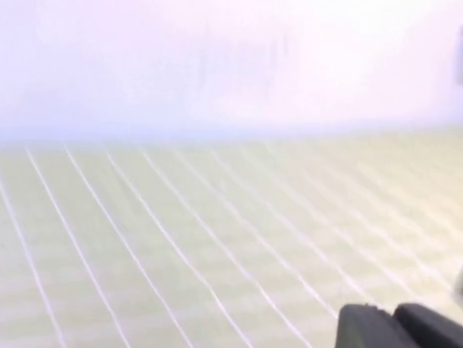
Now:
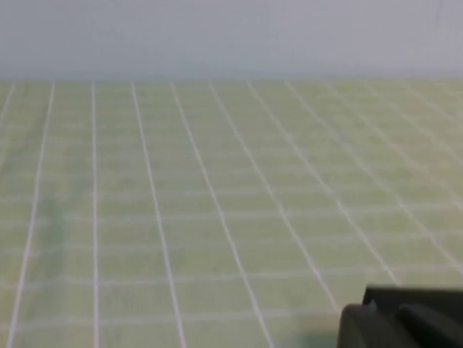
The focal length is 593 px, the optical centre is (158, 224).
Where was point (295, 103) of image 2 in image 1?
[77, 186]
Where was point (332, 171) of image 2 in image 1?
[110, 272]
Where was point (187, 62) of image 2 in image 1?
out of view
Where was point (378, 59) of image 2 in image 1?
[154, 134]
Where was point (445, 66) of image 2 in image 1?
[214, 137]
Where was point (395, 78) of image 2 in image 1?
[171, 150]
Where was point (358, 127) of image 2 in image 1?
[135, 214]
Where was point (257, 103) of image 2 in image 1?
[40, 188]
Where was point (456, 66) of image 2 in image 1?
[223, 137]
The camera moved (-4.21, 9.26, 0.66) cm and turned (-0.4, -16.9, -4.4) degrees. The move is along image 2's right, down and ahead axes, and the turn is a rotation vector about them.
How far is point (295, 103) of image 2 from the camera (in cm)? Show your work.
Same point in image 1: (77, 186)
Lens distortion: small
Corrected for the turn = (77, 186) rotated by (0.4, 16.9, 4.4) degrees = (256, 182)
Shift in y = 182 - 103 = 79 px
Pixels from centre = 182 - 224 = -42 px
Depth = (focal length * move down - pixels from centre * move ahead) / shift = (593 * 9.26 - (-42) * 0.66) / 79 = (5491.18 - (-27.72)) / 79 = 5518.9 / 79 = 69.9 cm
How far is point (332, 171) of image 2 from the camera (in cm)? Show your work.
Same point in image 1: (110, 272)
Lens distortion: small
Corrected for the turn = (110, 272) rotated by (0.4, 16.9, 4.4) degrees = (283, 272)
Shift in y = 272 - 171 = 101 px
Pixels from centre = 272 - 224 = 48 px
Depth = (focal length * move down - pixels from centre * move ahead) / shift = (593 * 9.26 - 48 * 0.66) / 101 = (5491.18 - 31.68) / 101 = 5459.5 / 101 = 54.1 cm
